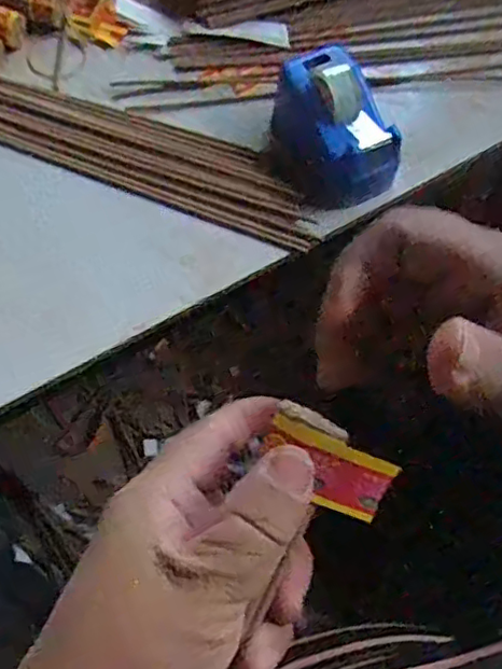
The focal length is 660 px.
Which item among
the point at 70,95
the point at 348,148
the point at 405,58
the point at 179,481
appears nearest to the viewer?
the point at 179,481

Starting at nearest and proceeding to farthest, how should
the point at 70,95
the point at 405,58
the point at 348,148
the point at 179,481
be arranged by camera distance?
the point at 179,481 < the point at 348,148 < the point at 70,95 < the point at 405,58

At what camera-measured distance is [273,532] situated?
0.182 metres

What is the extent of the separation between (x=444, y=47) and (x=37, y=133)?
0.330 m

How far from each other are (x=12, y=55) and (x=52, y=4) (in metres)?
0.050

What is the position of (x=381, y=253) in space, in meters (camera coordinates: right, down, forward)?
(0.042, -0.026, 0.213)

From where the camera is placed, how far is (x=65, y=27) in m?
0.523

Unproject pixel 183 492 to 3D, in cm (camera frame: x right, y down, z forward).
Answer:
(-2.1, 5.0, 20.6)

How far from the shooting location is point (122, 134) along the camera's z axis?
0.486 meters

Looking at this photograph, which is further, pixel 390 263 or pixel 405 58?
pixel 405 58

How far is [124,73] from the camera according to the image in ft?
1.678

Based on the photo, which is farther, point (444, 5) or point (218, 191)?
point (444, 5)

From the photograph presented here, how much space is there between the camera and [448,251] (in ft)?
0.671

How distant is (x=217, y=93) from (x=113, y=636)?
1.413ft

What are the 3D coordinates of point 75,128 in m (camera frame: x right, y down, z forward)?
(-0.125, -0.147, 0.482)

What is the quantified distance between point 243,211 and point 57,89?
0.170 m

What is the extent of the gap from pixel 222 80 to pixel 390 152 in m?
0.152

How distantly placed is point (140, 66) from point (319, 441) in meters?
0.410

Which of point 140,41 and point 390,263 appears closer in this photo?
point 390,263

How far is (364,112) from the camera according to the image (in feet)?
1.488

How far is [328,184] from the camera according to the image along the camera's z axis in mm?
453

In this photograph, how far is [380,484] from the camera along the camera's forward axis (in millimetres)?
204

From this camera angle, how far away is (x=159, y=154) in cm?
48.4
